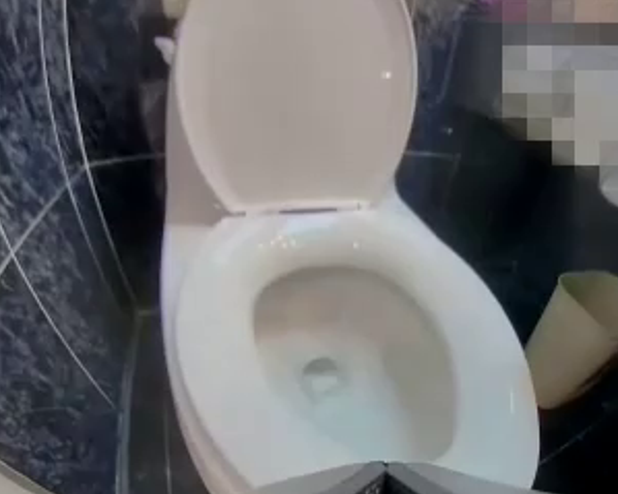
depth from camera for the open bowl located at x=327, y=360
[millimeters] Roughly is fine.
525mm
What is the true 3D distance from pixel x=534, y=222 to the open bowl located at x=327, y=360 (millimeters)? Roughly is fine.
769mm
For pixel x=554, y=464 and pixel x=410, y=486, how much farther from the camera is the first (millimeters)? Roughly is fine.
476mm
